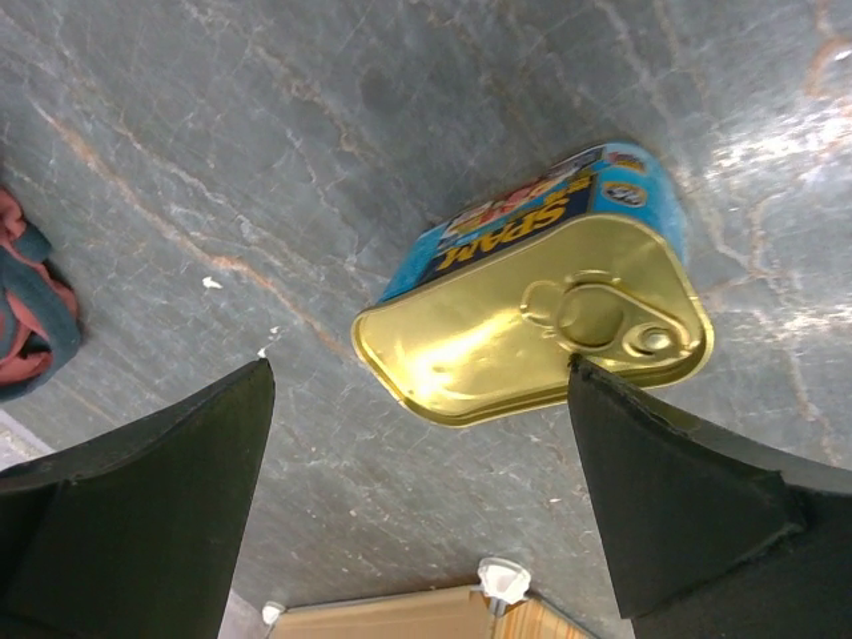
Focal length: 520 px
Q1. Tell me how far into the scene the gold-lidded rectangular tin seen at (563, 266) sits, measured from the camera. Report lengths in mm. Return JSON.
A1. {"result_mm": 128}

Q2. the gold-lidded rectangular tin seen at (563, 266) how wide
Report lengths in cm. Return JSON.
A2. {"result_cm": 6.5}

